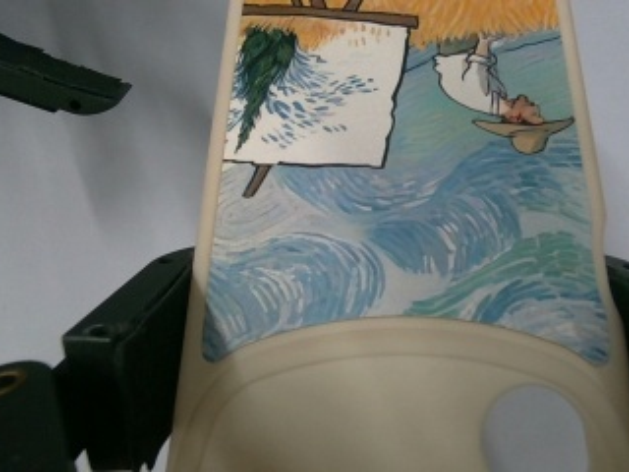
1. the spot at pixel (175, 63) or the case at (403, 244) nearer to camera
the case at (403, 244)
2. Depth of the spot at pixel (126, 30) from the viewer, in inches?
around 8.4 inches
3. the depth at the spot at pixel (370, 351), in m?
around 0.067 metres
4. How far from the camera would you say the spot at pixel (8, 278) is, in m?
around 0.183 metres
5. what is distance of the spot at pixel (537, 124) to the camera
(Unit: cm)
around 7.2 centimetres
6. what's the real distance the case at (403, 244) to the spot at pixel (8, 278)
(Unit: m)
around 0.180 metres
